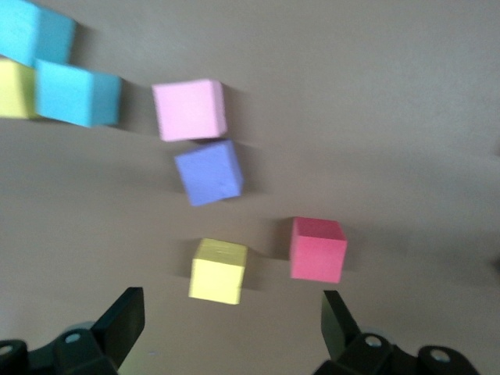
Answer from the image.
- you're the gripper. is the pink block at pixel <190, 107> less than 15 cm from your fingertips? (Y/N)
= N
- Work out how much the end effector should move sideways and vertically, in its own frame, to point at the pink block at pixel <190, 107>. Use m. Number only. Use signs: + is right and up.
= (-0.06, 0.14)
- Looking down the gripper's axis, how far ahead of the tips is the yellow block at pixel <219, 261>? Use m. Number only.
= 0.22
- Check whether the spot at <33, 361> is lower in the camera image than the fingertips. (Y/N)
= Y
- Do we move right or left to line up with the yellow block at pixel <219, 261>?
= left
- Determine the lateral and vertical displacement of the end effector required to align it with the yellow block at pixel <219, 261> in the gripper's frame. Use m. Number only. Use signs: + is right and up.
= (-0.03, -0.05)
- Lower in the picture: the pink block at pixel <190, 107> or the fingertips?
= the fingertips
